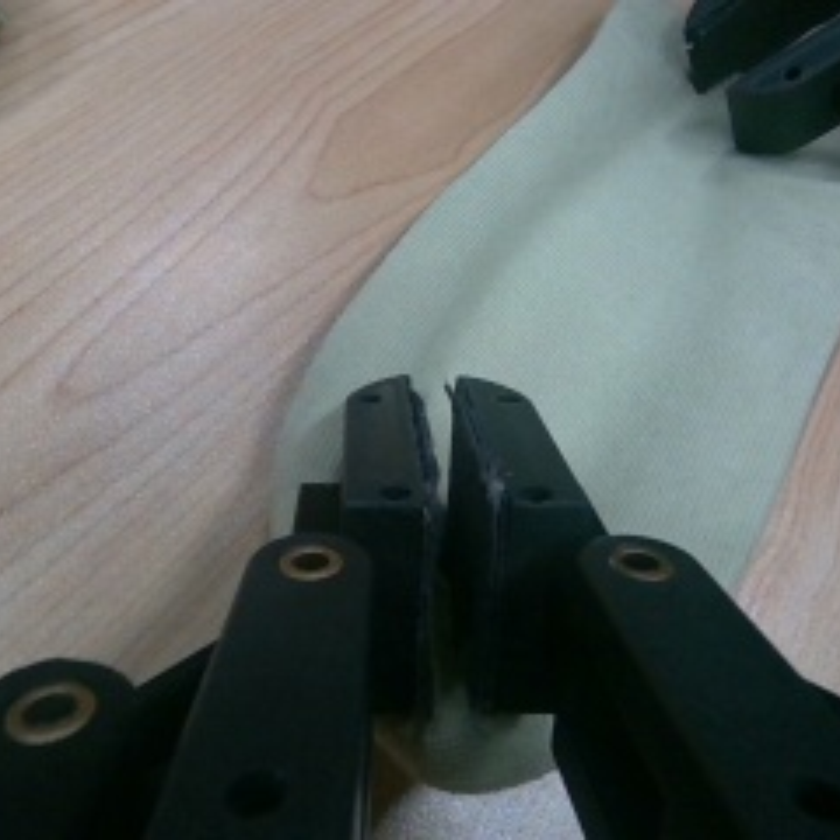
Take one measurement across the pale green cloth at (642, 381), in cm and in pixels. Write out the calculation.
Real size ~ 7.5 cm
Endpoints: (415, 230), (782, 475)
Size in pixels = sqrt((782 - 415)**2 + (475 - 230)**2) = 441 px
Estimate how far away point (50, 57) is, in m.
0.14
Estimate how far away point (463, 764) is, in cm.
7.8
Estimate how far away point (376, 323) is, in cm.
11.2
